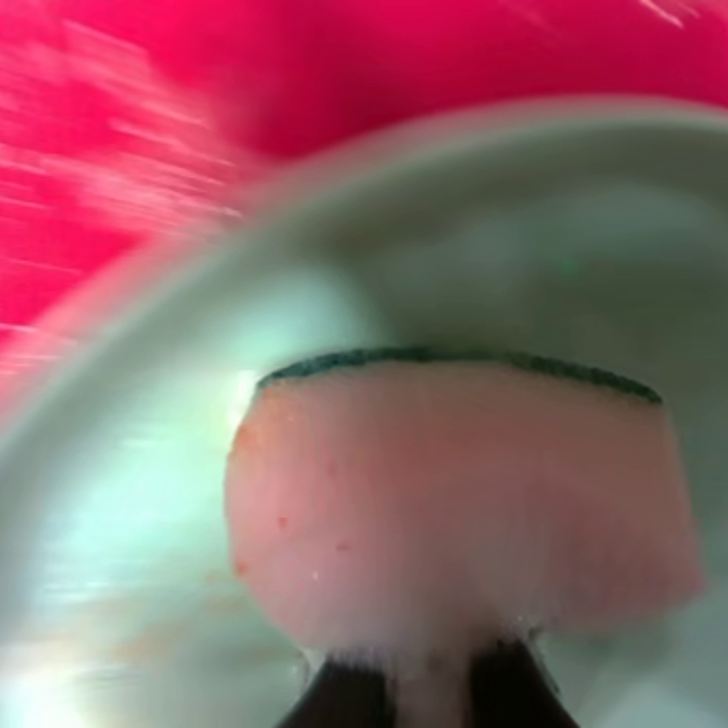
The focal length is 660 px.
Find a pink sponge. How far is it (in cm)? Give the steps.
Position in the image: (458, 504)
Endpoints: (446, 355), (473, 647)
Size in pixels = √((473 − 446)² + (647 − 355)²) = 293 px
Physical size ≈ 3.8 cm
Depth = focal length × physical size / size in pixels = 660 × 3.8 / 293 = 8.6 cm
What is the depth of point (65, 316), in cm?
7.6
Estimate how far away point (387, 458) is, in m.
0.082
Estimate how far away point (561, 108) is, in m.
0.088
